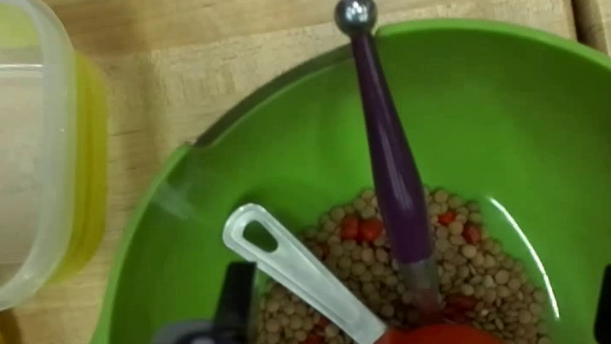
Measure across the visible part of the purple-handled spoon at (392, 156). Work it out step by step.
Physical size ≈ 1.2 cm
Edges: (371, 162), (411, 152)
Apparent size = sqrt((411 - 371)^2 + (162 - 152)^2) = 41 px
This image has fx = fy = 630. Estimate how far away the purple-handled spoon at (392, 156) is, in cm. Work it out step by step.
Depth = focal length * physical size / apparent size = 630 * 1.2 / 41 = 18.4 cm
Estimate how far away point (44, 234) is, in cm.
20.7
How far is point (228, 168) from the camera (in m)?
0.207
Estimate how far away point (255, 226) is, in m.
0.235
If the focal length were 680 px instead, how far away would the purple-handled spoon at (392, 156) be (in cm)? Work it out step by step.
Depth = focal length * physical size / apparent size = 680 * 1.2 / 41 = 19.9 cm
